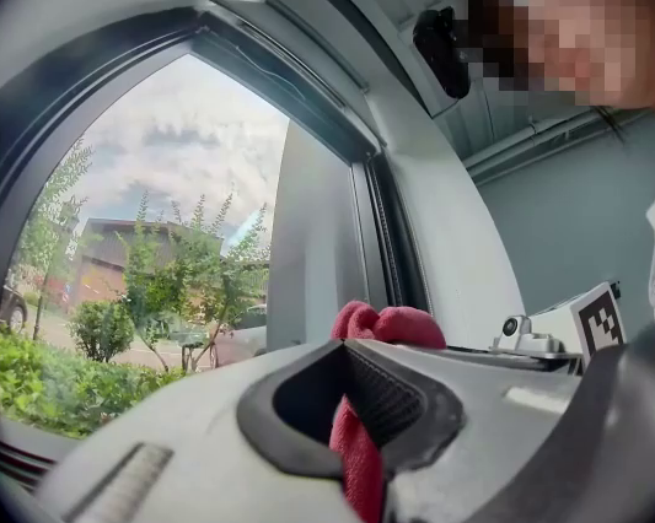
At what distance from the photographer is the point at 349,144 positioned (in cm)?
58.1

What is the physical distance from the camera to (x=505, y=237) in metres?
1.30

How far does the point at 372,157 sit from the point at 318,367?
2.318 ft

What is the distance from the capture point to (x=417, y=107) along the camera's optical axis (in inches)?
22.32

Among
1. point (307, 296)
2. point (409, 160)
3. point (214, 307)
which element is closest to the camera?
point (409, 160)

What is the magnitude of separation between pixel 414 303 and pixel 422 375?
42.0cm

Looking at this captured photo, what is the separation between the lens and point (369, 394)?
0.280ft

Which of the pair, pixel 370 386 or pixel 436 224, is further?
pixel 436 224

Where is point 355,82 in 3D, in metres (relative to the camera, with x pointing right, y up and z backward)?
(0.152, 1.047, -0.800)

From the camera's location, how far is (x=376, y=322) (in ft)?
0.41

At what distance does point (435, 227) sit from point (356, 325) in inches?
18.22

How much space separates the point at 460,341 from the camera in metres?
0.36

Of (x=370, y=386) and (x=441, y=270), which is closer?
(x=370, y=386)

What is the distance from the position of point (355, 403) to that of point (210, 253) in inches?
98.21

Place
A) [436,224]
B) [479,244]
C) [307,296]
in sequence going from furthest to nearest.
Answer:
[307,296] > [436,224] > [479,244]

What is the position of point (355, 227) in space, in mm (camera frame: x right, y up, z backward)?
(98, 117, -627)

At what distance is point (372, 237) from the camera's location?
51.8cm

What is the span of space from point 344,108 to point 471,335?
2.407 ft

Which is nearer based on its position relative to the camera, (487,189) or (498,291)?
(498,291)

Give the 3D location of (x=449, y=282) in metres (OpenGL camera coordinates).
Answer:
(0.306, -0.059, -0.414)

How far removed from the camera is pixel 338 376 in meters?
0.10

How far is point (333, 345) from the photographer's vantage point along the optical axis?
0.333ft

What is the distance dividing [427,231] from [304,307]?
0.58 metres
